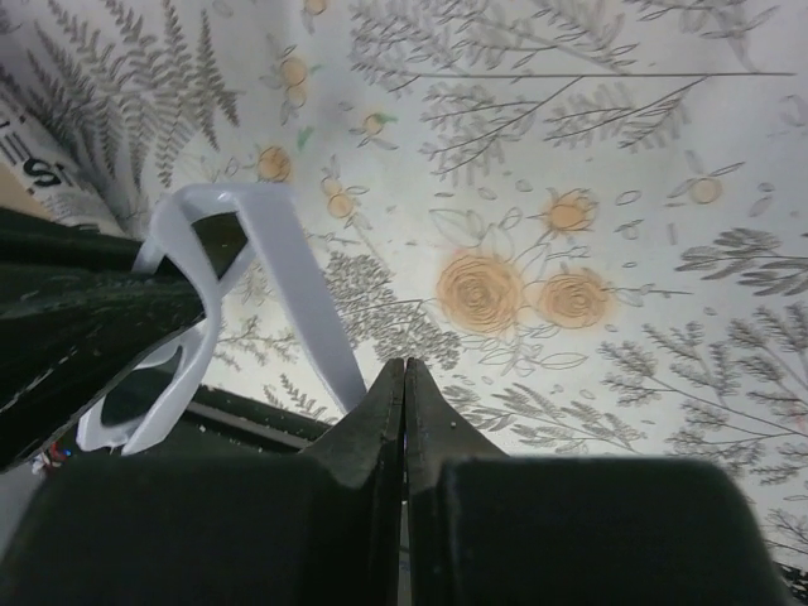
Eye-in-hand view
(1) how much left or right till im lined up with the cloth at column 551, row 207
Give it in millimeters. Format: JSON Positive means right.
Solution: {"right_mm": 59}
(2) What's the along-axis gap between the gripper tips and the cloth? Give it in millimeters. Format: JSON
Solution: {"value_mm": 78}
